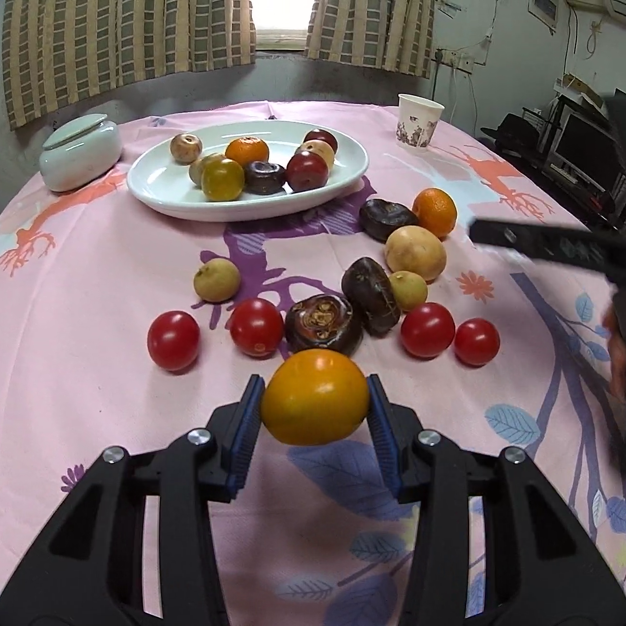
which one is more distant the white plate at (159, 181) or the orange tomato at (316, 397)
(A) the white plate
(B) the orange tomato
A
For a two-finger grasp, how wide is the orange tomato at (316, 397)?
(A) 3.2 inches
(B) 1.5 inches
B
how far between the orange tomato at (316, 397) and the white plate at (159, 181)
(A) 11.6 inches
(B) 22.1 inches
A
